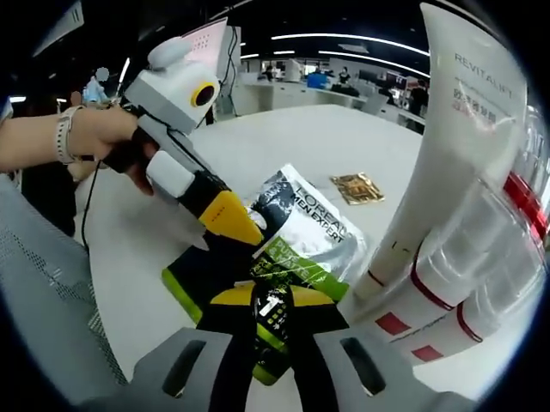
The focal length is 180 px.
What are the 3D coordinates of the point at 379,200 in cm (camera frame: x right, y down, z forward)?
(14.2, -0.9, 21.2)

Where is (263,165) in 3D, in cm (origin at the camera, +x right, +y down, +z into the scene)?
(-1.3, -6.3, 27.1)

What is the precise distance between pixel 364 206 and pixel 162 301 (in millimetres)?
231

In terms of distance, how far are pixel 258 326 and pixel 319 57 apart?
17.988 ft

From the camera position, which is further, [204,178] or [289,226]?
[289,226]

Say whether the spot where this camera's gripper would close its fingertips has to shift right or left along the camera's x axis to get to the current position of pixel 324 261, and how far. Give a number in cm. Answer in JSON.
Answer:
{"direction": "right", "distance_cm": 3.2}

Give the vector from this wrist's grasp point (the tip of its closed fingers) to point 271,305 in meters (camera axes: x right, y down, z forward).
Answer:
(-0.011, 0.013, -0.014)

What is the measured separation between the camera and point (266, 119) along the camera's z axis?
1.672ft

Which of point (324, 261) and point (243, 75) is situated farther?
point (243, 75)

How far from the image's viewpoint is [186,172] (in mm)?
104

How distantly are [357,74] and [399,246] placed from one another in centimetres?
500.3

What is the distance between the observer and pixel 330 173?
0.26 metres

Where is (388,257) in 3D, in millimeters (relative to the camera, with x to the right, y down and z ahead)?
(64, 28, 83)

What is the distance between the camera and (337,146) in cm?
35.4

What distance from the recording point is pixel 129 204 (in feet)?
0.64

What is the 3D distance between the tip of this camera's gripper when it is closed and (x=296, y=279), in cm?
0.7

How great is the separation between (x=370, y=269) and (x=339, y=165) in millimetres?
218

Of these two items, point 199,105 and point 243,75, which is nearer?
point 199,105

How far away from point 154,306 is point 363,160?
36.9 centimetres

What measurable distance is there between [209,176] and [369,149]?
0.38m

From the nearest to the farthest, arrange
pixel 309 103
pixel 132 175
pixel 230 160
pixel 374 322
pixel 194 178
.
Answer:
pixel 374 322, pixel 194 178, pixel 132 175, pixel 230 160, pixel 309 103

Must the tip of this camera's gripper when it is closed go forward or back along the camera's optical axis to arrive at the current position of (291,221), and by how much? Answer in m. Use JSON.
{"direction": "forward", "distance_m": 0.036}

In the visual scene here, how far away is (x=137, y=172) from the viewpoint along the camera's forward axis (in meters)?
0.13

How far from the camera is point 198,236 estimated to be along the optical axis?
162 mm

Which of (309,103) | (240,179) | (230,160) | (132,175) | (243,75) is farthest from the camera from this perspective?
(243,75)

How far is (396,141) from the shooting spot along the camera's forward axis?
462 mm

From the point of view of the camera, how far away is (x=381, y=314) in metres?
0.06
